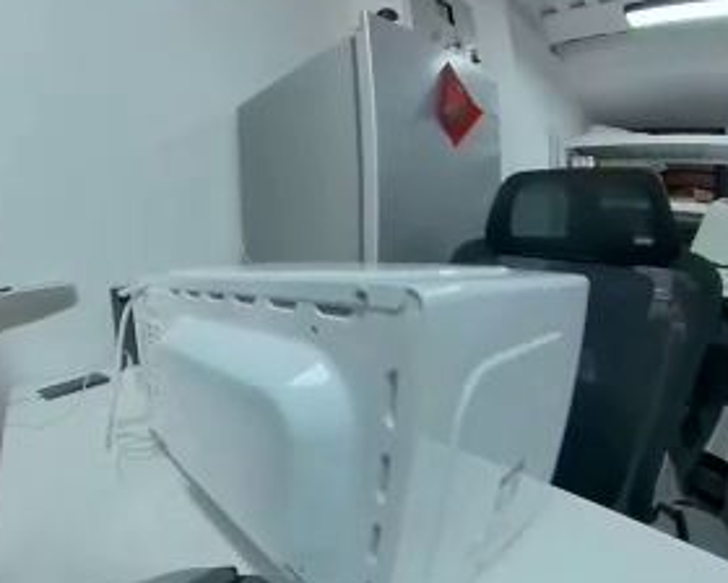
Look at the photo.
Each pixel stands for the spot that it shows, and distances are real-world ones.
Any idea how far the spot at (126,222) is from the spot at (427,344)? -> 100.3 cm
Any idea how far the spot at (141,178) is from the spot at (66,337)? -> 47.5 cm
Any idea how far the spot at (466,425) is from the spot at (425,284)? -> 8.8 cm
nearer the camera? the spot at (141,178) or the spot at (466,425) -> the spot at (466,425)
